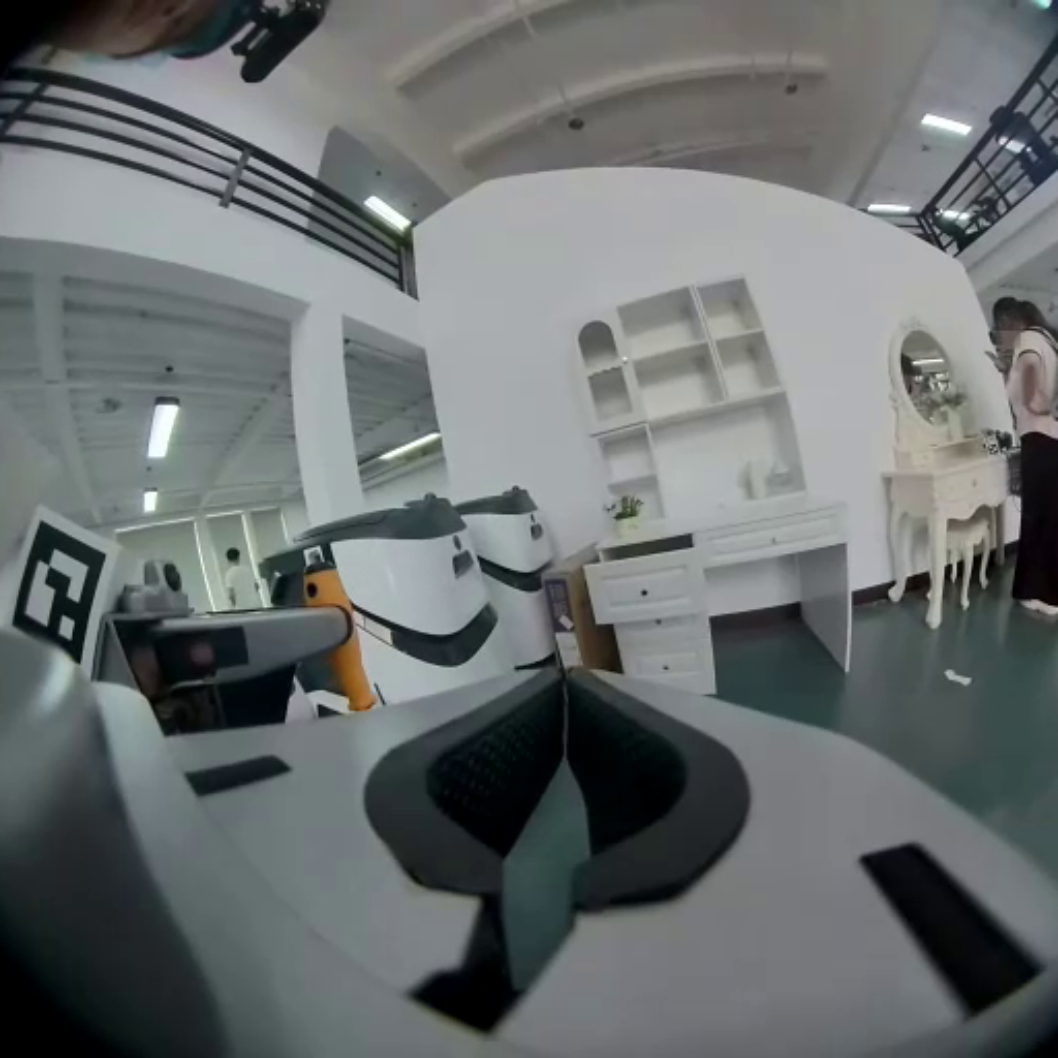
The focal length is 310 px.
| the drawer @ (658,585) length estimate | 15 inches |
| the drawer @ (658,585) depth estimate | 38 inches |
